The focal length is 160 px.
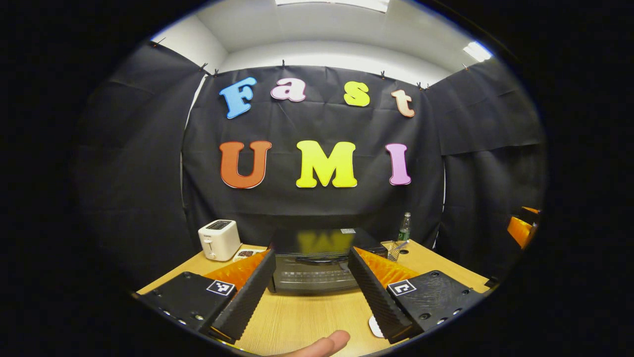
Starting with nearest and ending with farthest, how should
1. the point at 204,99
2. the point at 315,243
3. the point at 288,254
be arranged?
1. the point at 288,254
2. the point at 315,243
3. the point at 204,99

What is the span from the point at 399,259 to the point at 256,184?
0.789 meters

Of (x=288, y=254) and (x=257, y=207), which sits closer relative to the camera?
(x=288, y=254)

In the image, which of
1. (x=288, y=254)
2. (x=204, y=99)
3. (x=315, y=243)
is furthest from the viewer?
(x=204, y=99)

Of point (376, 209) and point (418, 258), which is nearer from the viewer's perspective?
point (418, 258)

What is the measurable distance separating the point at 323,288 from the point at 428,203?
0.866 metres

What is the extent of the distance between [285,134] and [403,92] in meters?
0.947

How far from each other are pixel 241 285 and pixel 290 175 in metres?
0.740

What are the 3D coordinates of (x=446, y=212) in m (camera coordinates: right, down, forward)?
(0.863, 0.225, 0.751)

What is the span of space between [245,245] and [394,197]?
857 millimetres

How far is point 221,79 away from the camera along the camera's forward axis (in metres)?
0.756

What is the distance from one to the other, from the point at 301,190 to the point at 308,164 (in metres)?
0.155

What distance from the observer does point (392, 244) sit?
582 millimetres

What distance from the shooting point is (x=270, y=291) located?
326 millimetres

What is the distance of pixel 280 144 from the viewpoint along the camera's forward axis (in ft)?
2.681

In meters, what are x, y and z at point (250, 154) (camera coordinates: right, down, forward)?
(-0.344, -0.172, 0.792)

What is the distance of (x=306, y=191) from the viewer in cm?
79.7

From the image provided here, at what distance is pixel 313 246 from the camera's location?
0.385 metres

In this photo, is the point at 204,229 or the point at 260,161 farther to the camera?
the point at 260,161

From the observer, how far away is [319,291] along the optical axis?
1.134 ft

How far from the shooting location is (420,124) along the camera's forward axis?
83.5 cm

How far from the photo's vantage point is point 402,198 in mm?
827

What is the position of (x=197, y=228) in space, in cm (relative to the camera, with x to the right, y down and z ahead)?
(-71.8, 31.7, 73.4)
